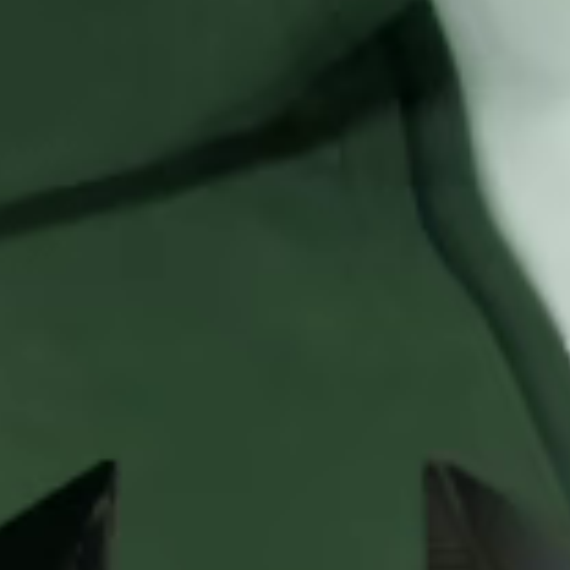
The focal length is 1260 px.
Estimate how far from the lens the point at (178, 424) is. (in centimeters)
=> About 26.9 centimeters.
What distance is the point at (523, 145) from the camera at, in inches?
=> Estimated at 8.5 inches.
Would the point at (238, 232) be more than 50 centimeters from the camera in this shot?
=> no
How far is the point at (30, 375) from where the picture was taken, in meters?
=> Close to 0.278 meters.
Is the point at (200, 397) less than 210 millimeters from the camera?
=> no
